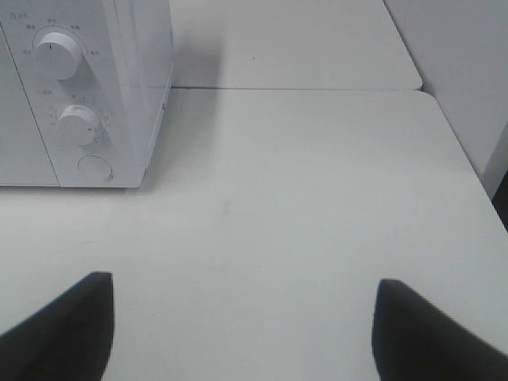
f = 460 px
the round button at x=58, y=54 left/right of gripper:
left
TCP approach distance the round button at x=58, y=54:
12.4 in
